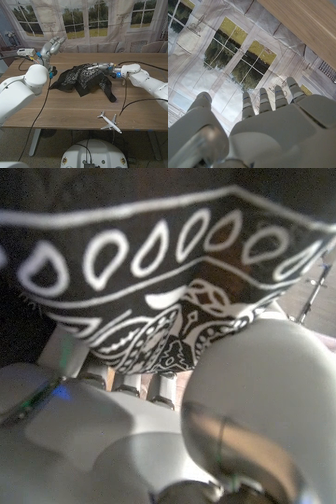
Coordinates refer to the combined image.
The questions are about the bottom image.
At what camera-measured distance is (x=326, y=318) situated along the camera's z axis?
5.906 ft

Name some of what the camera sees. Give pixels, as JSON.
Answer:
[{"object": "bandana", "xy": [129, 270]}]

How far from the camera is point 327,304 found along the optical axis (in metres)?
1.76

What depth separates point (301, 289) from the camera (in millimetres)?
1762

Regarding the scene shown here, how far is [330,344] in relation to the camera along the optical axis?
0.95m
